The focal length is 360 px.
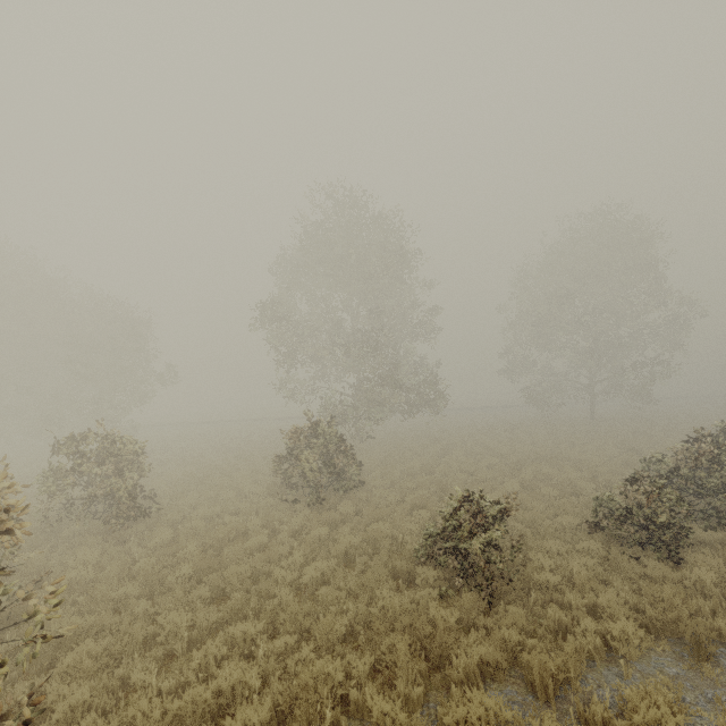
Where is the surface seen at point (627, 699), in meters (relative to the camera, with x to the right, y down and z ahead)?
(3.56, 4.52, 4.88)

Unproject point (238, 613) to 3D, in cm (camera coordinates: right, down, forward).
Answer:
(-249, 502, 728)

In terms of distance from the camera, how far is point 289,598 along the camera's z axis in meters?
7.28

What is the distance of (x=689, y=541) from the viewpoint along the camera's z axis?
29.2ft

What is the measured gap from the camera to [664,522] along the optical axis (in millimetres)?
8375

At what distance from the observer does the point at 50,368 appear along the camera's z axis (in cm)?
2916

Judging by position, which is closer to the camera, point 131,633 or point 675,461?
point 131,633

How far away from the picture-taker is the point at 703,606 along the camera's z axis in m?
6.56

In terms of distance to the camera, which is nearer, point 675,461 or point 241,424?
point 675,461

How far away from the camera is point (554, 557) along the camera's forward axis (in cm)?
911

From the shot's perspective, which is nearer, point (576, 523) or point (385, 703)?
point (385, 703)

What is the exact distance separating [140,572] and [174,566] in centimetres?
86

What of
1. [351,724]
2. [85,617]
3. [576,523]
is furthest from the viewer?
[576,523]

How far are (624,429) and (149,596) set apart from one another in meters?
32.0

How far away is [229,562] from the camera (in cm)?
930

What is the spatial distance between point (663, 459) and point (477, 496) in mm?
6834

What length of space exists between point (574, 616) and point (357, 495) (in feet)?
26.4

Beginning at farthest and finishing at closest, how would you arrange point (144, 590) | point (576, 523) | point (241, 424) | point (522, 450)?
point (241, 424), point (522, 450), point (576, 523), point (144, 590)

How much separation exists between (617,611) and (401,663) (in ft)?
14.0

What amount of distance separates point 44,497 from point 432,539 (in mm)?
16538

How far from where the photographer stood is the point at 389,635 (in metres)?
6.14

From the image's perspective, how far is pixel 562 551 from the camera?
30.1ft
